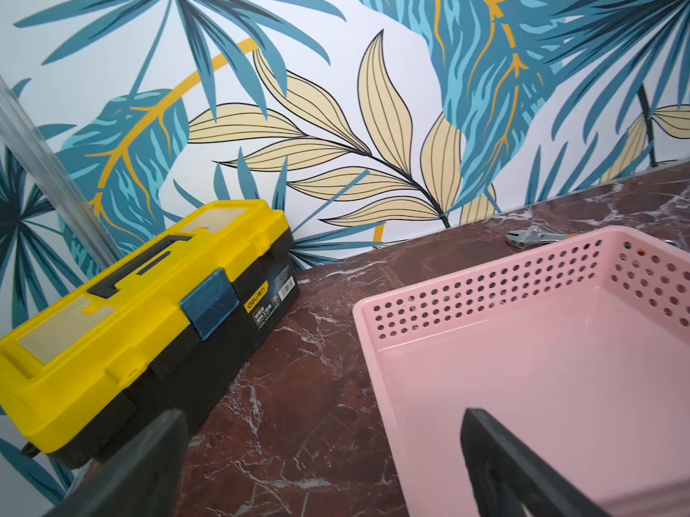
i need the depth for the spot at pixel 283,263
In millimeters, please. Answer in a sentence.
The spot at pixel 283,263 is at a depth of 478 millimeters.
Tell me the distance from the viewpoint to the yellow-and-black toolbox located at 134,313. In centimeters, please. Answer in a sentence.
Measured from the camera, the yellow-and-black toolbox located at 134,313 is 27.6 centimeters away.
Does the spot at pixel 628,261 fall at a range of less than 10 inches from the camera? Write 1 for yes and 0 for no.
0
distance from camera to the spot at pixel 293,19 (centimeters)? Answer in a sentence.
Seen from the camera, the spot at pixel 293,19 lies at a depth of 43.5 centimeters.
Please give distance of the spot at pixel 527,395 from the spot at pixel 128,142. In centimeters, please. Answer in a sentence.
As the crow flies, the spot at pixel 527,395 to the spot at pixel 128,142 is 65.6 centimeters.
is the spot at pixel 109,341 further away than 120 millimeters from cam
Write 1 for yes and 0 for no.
1
